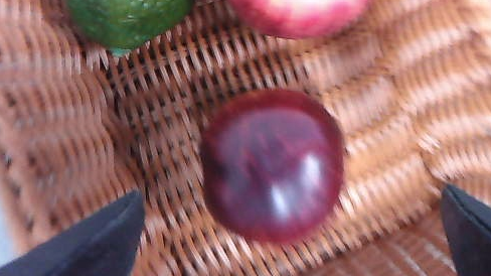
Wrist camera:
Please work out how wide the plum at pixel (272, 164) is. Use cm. 5.3 cm.
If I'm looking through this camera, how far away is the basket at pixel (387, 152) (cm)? 22.7 cm.
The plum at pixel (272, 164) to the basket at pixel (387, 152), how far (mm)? 89 mm.
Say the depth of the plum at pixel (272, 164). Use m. 0.157 m.
